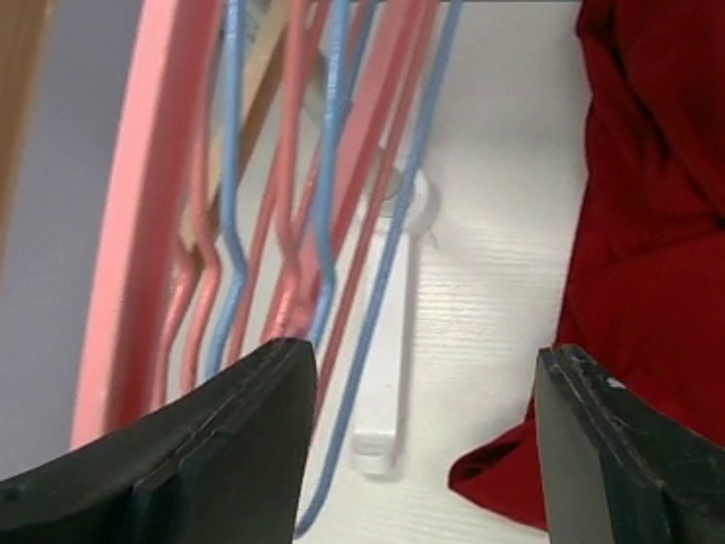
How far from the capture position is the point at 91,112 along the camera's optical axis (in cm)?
55.7

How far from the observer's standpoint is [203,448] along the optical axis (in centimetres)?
9.2

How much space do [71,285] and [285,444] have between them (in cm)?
46.3

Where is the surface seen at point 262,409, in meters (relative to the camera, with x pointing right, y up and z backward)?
(-0.014, -0.019, -0.111)

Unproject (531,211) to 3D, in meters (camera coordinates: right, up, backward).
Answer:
(0.119, 0.043, -0.530)

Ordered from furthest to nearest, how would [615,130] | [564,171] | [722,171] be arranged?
[564,171]
[615,130]
[722,171]

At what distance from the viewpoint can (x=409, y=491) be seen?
20.05 inches

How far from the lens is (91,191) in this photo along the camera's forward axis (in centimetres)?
56.3

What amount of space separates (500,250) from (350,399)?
145mm

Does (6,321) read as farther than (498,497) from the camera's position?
Yes

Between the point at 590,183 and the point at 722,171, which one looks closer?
the point at 722,171

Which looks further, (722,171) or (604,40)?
(604,40)

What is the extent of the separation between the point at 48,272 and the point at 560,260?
341mm

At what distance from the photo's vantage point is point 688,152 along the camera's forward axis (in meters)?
0.447

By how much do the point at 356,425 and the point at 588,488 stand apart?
1.402 ft

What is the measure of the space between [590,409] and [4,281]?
1.528 feet

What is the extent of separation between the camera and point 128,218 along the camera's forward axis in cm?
13.7

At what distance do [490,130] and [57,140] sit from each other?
294 millimetres

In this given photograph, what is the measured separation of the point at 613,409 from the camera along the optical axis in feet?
0.329

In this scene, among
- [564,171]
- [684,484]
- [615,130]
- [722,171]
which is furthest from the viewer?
[564,171]

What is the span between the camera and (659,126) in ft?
1.514

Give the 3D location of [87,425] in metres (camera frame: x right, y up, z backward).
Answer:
(-0.048, -0.027, -0.142)

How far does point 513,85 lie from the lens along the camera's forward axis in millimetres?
557
